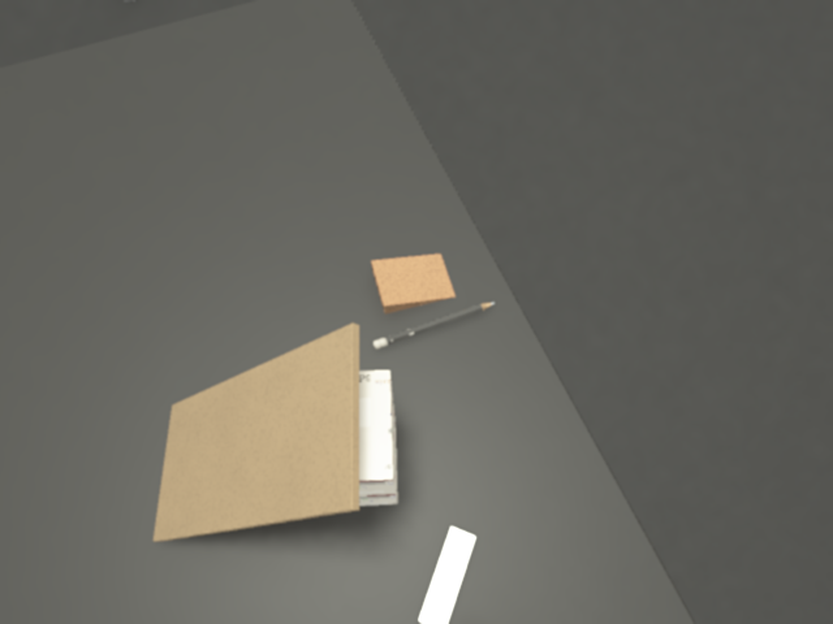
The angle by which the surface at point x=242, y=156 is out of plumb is 90 degrees.
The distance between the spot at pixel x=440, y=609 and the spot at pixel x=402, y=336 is 8.2 inches.
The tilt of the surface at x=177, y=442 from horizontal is 43 degrees.
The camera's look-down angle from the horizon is 65 degrees.
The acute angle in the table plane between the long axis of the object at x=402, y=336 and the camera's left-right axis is 21 degrees.
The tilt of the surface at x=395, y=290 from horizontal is 14 degrees.
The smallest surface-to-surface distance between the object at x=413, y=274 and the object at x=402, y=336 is 0.6 inches.
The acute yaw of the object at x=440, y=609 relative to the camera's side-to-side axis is 68 degrees.
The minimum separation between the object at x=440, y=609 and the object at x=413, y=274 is 7.2 inches.
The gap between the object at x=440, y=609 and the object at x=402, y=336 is 6.0 inches.
